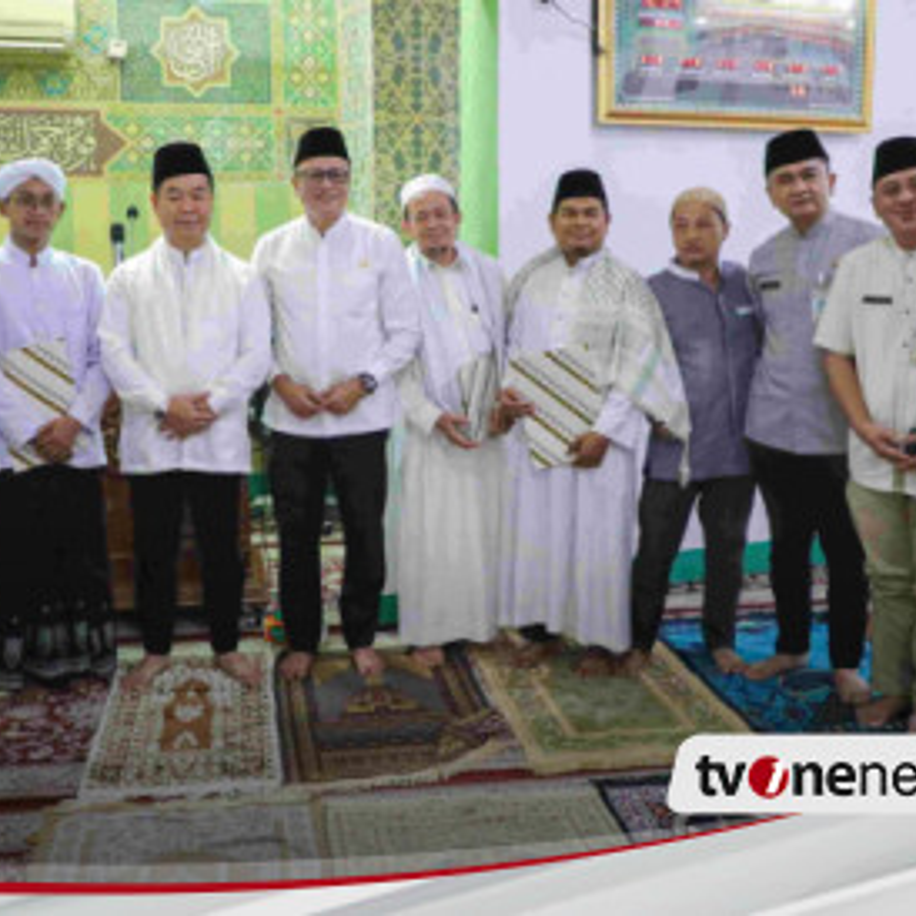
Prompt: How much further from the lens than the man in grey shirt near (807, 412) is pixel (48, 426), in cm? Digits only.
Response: 68

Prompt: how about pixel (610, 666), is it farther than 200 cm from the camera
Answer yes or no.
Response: yes

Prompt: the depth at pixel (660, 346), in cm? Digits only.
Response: 414

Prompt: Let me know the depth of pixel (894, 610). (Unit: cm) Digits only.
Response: 390

